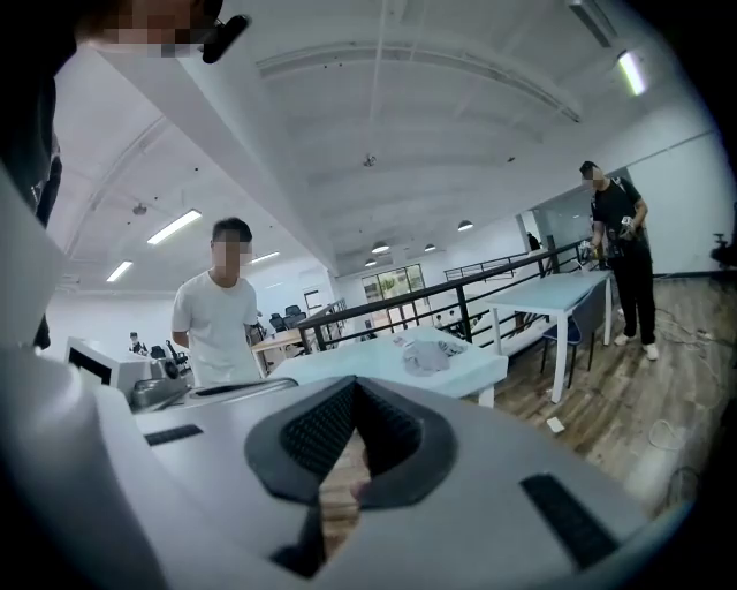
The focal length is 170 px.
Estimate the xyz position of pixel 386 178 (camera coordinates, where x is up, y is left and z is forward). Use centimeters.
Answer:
(271.3, -63.3, 361.5)

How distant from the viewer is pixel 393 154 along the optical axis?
2.861 m

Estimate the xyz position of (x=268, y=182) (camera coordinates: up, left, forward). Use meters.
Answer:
(0.891, 0.725, 1.164)

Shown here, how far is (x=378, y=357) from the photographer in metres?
0.945

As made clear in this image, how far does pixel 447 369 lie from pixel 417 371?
0.122 meters

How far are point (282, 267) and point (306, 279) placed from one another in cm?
98.9

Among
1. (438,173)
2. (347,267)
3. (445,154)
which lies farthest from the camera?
(347,267)

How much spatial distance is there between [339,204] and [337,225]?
1215 mm

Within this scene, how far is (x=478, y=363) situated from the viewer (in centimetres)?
57.7

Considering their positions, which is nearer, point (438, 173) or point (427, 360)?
point (427, 360)

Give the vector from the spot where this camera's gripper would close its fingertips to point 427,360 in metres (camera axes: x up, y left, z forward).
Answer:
(-0.231, -0.299, 0.580)

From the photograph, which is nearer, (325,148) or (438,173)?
(325,148)

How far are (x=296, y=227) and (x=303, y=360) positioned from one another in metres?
1.685

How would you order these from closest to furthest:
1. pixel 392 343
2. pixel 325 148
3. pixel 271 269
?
pixel 392 343, pixel 325 148, pixel 271 269

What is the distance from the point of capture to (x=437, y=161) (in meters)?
3.248

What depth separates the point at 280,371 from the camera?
3.607ft

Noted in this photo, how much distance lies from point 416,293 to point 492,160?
4937mm

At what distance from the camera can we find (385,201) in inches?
184.46

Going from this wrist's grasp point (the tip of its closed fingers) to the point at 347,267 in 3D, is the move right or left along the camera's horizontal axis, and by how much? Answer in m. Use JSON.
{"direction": "left", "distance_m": 0.472}

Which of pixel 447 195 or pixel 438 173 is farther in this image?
pixel 447 195

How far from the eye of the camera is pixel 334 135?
83.42 inches

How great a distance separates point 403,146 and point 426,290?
9.840 feet

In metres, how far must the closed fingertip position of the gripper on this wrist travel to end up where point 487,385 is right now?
0.764

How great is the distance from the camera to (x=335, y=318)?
1457 millimetres

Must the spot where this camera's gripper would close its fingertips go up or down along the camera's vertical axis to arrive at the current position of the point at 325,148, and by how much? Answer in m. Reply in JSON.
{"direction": "up", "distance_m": 2.448}

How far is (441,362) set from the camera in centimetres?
65.2

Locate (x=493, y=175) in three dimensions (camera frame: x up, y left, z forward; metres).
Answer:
(3.586, -4.074, 3.896)
